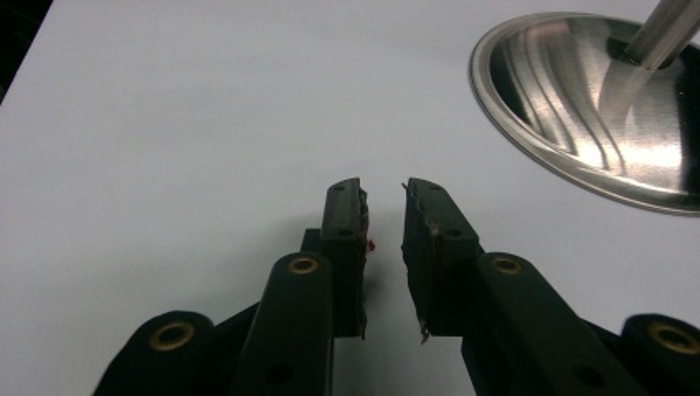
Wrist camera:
1. Can you see whether the point at x=177, y=380 or the point at x=539, y=179 is farther from the camera?
point at x=539, y=179
2. How long would a straight line from the point at x=15, y=266 to the point at x=423, y=345 be (centimetres)? No need to be exact. Just the number.
13
3. Need the farther of the point at x=15, y=266 and the point at x=58, y=78 from the camera.
point at x=58, y=78
4. Determine whether the point at x=423, y=345 is located at a distance greater than 6 cm from the camera. Return a boolean.
true
5. Does the point at x=486, y=103 sit beyond the 7 cm mark from the camera? Return a boolean.
true
6. What distance is the point at x=423, y=113 from the camera at (centimetres)? No need to be exact. Just the number.
17
7. If you stretched a string from the point at x=177, y=380 straight to the point at x=58, y=78, how long would it be (centimetres)? No need to be exact. Just the number.
19
